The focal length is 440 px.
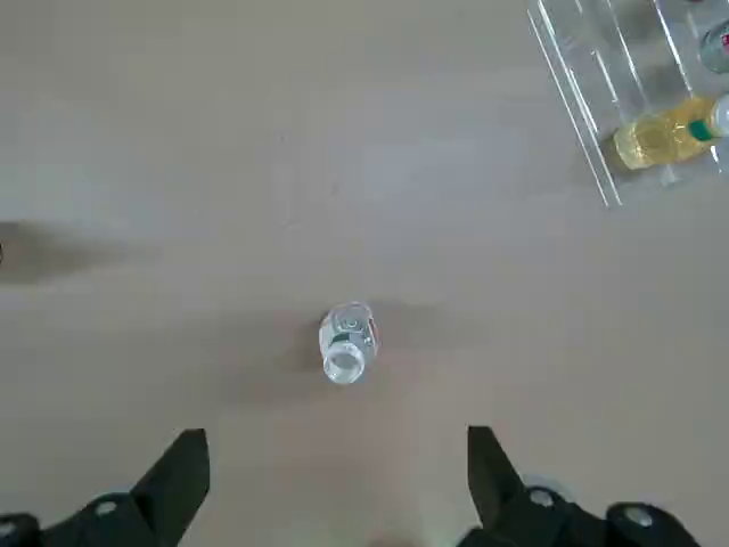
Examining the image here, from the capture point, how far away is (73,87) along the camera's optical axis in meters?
0.605

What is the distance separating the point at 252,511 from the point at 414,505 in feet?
0.814

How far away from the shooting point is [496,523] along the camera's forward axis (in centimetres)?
9.5

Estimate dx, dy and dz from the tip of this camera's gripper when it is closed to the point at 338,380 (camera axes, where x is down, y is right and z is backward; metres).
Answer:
(0.051, -0.019, -0.289)

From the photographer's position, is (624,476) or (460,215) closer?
(460,215)

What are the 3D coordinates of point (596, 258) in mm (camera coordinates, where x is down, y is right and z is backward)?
(-24, 323, -615)

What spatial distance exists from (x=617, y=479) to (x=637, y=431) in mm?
79

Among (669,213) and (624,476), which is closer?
(669,213)

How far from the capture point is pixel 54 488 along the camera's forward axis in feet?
2.220

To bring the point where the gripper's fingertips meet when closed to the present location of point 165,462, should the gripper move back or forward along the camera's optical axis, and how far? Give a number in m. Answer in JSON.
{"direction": "back", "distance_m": 0.030}

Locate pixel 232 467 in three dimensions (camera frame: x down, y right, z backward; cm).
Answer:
(29.2, -20.2, -66.6)

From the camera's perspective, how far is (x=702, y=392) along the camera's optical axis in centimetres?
63.4

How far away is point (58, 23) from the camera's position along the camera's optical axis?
23.44 inches

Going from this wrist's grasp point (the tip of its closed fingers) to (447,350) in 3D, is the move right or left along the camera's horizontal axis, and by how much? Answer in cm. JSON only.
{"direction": "right", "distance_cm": 12.5}

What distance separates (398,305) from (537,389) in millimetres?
237

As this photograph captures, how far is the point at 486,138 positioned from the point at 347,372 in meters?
0.372

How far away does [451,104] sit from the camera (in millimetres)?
596

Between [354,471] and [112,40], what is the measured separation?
0.701 m

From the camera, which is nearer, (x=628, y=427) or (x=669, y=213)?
(x=669, y=213)

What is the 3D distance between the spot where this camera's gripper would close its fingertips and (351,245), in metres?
0.477

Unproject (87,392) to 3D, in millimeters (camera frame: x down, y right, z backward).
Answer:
(176, -419, -657)

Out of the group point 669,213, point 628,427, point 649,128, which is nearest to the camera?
point 649,128

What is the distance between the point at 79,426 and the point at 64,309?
181mm

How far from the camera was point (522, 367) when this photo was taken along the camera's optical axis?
0.637 m

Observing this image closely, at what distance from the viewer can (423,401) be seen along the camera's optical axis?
647 mm

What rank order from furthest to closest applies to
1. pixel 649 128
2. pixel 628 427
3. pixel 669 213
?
pixel 628 427 → pixel 669 213 → pixel 649 128

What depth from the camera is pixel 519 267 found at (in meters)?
0.620
